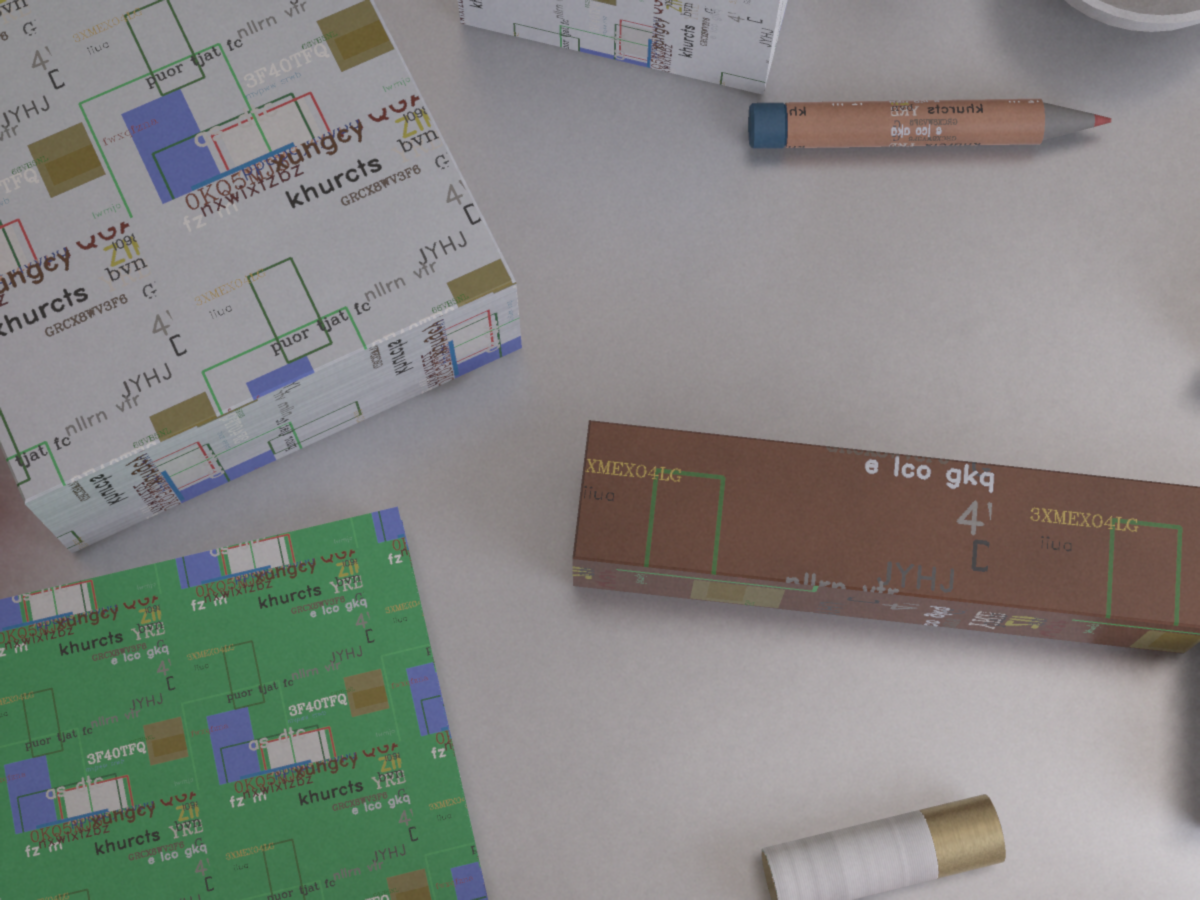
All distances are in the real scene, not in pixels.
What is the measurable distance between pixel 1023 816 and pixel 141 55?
0.357 meters

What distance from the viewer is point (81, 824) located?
2.142 feet

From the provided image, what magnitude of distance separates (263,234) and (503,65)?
0.415ft

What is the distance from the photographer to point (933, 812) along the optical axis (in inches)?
25.81

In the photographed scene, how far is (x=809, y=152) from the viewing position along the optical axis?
0.734 metres

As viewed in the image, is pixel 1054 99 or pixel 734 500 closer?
pixel 734 500

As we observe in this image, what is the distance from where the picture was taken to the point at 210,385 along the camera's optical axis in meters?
0.645

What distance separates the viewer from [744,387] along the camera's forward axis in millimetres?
711

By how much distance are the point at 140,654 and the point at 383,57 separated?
197 millimetres

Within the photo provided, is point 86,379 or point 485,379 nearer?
point 86,379

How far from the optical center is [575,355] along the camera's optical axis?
2.341ft

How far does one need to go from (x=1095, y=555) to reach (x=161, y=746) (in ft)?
0.936

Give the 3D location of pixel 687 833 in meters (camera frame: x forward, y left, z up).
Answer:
(0.671, -0.027, -0.117)

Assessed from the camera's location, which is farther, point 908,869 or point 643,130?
point 643,130

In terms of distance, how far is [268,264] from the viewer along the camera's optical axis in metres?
0.656

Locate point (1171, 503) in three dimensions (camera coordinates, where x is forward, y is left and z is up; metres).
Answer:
(0.661, -0.172, -0.016)

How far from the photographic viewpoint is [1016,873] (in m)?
0.668
